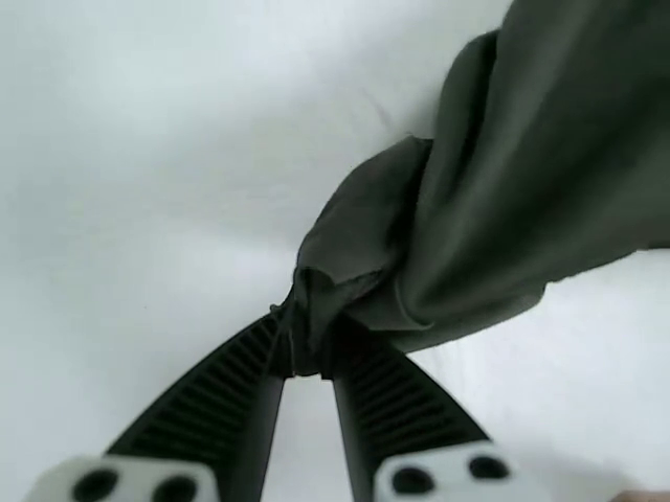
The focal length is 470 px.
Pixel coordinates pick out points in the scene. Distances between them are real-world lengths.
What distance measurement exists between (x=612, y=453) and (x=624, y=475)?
0.56 inches

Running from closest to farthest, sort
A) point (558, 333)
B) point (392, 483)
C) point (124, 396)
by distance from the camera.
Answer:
point (392, 483) < point (558, 333) < point (124, 396)

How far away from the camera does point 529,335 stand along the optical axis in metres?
0.233

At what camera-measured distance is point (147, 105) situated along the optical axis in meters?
0.237

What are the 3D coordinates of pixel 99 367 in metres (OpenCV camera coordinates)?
(-0.139, 0.069, 0.281)

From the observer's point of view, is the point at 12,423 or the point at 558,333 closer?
the point at 558,333

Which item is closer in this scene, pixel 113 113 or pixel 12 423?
pixel 113 113

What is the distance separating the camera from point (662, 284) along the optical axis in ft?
0.708

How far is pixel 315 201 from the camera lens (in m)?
0.234

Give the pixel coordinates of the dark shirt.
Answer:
(503,188)

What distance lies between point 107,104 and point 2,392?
199 mm

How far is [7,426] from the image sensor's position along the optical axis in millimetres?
305

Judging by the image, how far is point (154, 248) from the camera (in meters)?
0.255

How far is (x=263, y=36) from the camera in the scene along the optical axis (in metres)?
0.219

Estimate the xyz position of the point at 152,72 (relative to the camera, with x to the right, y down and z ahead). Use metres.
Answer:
(-0.089, -0.087, 0.232)

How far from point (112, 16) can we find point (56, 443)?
10.13 inches

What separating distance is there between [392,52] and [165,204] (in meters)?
0.136

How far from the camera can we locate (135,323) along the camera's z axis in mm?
269
